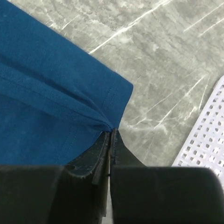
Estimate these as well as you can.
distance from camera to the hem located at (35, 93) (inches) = 6.2
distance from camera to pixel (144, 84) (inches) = 8.3
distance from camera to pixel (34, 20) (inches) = 6.0
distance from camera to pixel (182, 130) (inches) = 9.8
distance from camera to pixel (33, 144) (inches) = 6.7
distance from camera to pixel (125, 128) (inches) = 8.3
